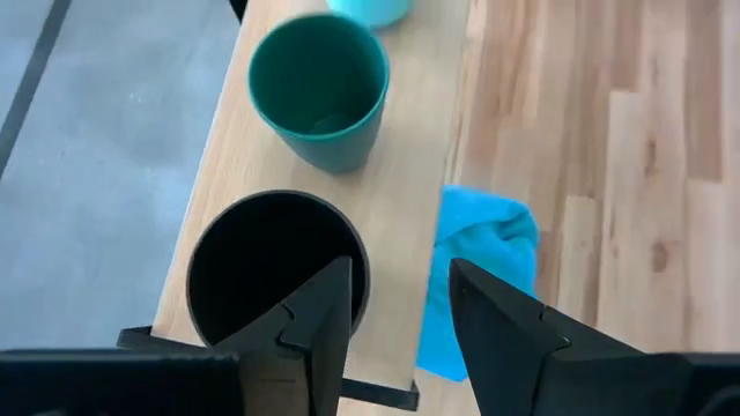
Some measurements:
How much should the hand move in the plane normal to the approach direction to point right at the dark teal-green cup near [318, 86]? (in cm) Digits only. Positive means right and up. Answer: (-5.0, 4.8)
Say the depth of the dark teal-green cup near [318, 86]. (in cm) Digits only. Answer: 27.1
